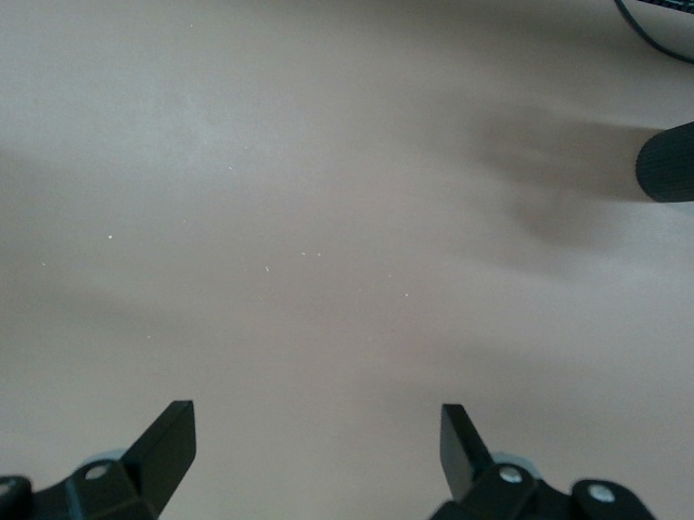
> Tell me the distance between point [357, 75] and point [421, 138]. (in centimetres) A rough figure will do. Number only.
12
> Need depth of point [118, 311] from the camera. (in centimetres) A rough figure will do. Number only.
58
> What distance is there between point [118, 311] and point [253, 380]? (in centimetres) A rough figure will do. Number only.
21
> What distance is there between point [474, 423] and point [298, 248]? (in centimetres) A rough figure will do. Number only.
35
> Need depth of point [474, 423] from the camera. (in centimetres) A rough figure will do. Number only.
59
